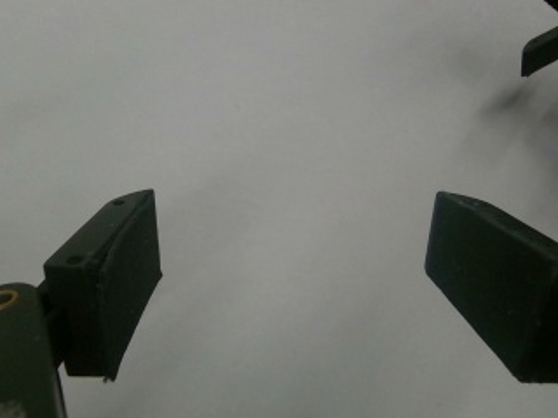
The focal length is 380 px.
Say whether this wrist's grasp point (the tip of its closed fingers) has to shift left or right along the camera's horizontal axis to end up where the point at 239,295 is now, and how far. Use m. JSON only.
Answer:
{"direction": "left", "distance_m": 0.021}

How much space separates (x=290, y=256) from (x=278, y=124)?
0.081 meters

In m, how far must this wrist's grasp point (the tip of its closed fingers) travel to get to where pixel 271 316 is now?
0.077

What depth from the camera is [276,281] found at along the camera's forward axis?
0.594 feet

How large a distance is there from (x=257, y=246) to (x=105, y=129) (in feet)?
0.312

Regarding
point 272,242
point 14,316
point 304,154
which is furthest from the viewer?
point 304,154

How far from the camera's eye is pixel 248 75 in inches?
9.07

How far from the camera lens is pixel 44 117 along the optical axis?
174mm

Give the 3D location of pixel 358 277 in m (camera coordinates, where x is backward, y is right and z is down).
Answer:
(-0.198, 0.040, 0.035)

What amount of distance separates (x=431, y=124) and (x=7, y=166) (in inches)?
10.07

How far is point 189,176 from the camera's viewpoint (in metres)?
0.188

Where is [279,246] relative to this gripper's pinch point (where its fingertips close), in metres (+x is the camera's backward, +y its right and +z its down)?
(-0.078, -0.002, 0.017)

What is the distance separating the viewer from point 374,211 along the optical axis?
22.0cm

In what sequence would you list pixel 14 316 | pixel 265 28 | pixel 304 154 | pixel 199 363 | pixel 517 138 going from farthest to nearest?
pixel 517 138 → pixel 265 28 → pixel 304 154 → pixel 199 363 → pixel 14 316

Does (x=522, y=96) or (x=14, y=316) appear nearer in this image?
(x=14, y=316)

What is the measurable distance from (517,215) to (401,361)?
0.471 ft

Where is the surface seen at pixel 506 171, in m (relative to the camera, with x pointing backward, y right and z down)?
(-0.278, 0.161, -0.027)

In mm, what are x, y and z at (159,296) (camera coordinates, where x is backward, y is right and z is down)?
(-159, -51, 38)

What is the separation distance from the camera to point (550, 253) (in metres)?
0.073

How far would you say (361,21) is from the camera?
0.969 ft

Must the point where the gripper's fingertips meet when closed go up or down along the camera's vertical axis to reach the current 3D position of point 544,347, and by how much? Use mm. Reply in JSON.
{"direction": "down", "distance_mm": 24}

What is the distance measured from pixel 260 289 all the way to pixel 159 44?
15.3cm

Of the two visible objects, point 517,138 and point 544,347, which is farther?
point 517,138

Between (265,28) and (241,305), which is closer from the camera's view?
(241,305)

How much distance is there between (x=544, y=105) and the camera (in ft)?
1.090

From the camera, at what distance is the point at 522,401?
201 millimetres

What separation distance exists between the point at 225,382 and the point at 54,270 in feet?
0.364
